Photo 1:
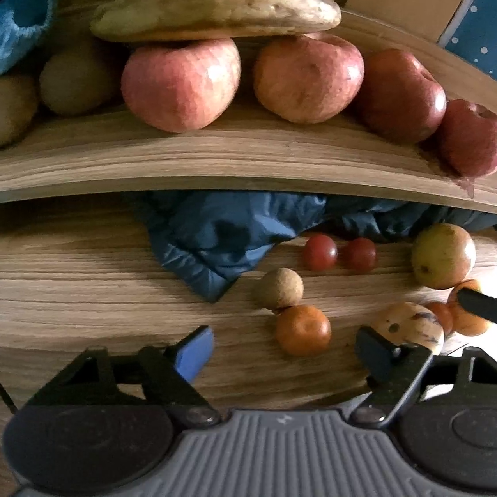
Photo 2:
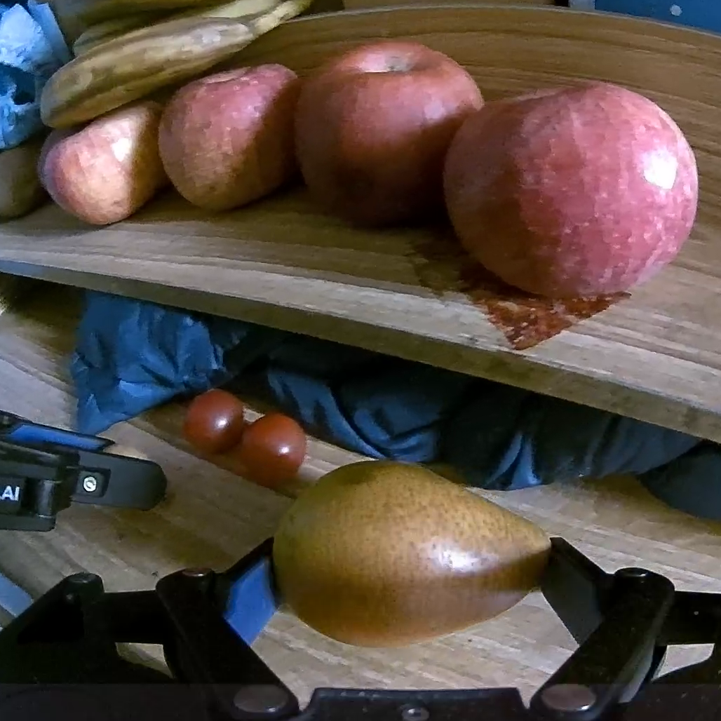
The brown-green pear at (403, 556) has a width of 2.2 in.
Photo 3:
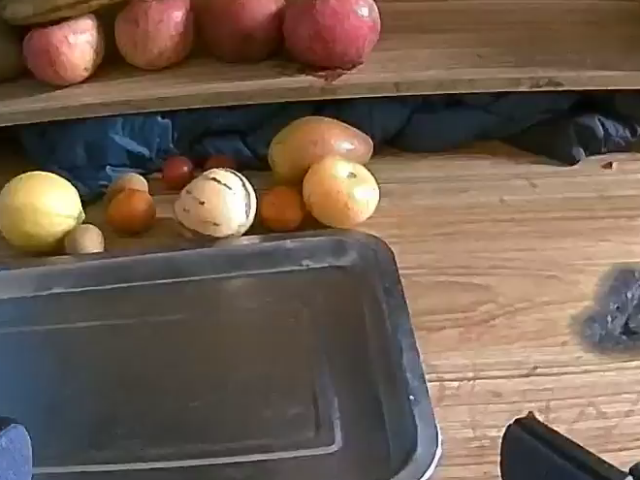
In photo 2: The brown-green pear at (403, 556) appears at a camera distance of 4.4 in.
